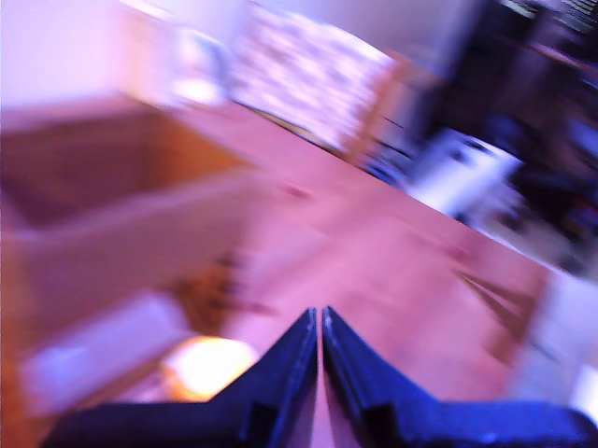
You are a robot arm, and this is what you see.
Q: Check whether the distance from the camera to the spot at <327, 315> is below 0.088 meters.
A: no
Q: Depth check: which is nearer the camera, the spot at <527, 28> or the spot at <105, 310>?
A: the spot at <105, 310>
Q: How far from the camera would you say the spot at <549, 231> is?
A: about 2.01 meters
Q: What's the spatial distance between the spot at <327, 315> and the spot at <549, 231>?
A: about 2.22 meters
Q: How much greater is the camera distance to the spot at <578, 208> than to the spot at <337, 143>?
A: about 1.17 meters
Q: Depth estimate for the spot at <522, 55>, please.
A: about 1.73 meters
